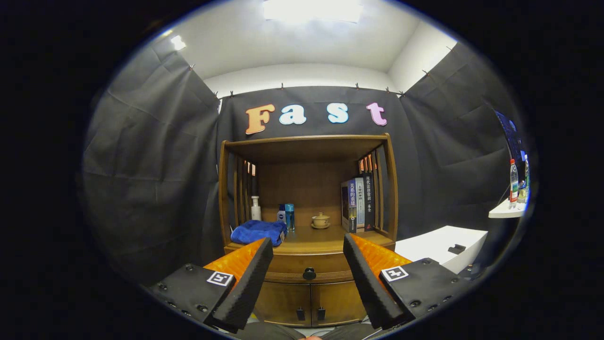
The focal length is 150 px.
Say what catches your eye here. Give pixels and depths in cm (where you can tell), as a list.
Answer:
- brown wooden cabinet (306, 283): 37.9 cm
- wooden countertop (321, 238): 55.9 cm
- small blue box (289, 216): 69.3 cm
- white bottle (255, 208): 68.7 cm
- white table (443, 248)
- blue cloth (257, 231): 49.4 cm

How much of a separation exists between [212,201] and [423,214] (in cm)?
200.5

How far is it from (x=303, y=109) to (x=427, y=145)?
142.3cm

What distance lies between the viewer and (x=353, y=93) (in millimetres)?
1554

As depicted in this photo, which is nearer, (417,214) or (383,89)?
(417,214)

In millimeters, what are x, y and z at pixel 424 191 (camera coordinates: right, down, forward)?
(1232, 181, 1248)

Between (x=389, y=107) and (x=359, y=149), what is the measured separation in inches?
55.82

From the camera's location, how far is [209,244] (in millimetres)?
934

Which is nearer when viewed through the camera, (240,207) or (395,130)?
(240,207)

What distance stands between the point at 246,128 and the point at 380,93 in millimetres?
1714

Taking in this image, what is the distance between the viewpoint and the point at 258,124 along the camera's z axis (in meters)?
1.383

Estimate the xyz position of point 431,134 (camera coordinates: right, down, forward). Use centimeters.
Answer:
(137.8, -52.7, 121.5)

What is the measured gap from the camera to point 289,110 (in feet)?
4.720

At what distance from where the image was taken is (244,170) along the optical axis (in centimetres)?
67.0

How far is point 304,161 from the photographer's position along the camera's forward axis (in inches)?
32.08

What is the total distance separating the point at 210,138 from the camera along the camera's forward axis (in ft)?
3.958

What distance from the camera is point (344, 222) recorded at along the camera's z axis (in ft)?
2.284

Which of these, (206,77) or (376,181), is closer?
(376,181)
